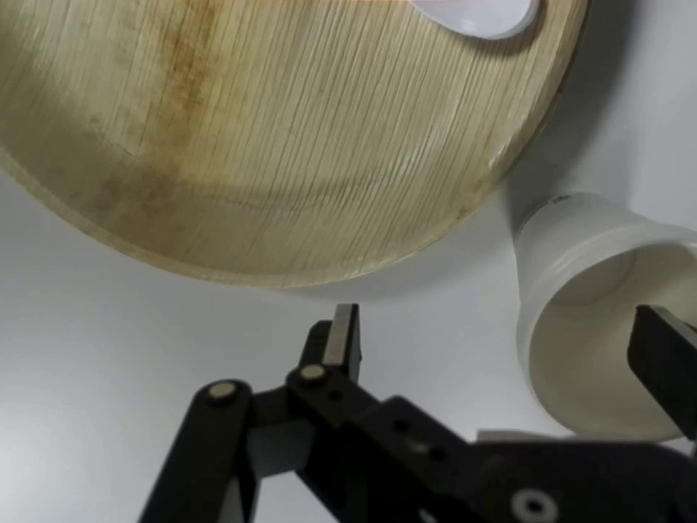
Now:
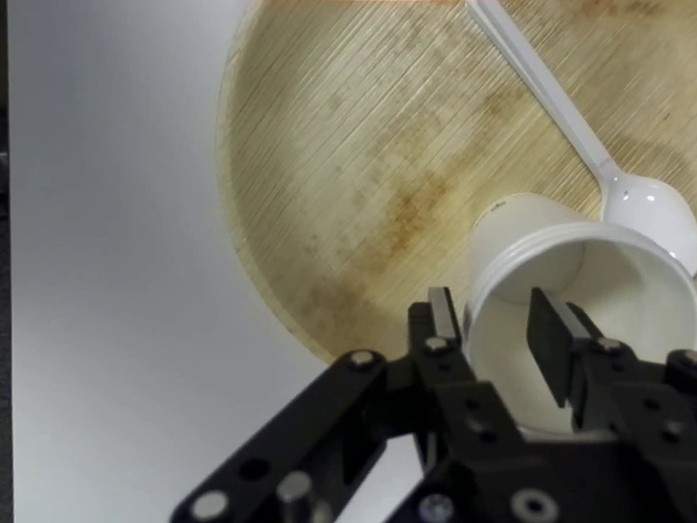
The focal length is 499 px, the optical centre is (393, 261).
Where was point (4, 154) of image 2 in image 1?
out of view
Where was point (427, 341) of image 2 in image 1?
on the gripper
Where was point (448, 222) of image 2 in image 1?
[235, 54]
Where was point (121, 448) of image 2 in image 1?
[39, 419]
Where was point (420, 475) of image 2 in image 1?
hidden
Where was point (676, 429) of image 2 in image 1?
on the gripper
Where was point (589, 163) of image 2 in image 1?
out of view
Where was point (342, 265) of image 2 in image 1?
[139, 146]
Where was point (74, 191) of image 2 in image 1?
out of view
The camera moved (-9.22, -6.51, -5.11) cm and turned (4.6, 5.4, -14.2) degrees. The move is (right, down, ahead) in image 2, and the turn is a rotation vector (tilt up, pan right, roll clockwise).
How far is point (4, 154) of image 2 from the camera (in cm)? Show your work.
In image 1: out of view, so can't triangulate
Depth: about 35.0 cm
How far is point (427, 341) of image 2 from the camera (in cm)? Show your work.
In image 1: it moves with the camera, so can't triangulate
Depth: about 13.0 cm
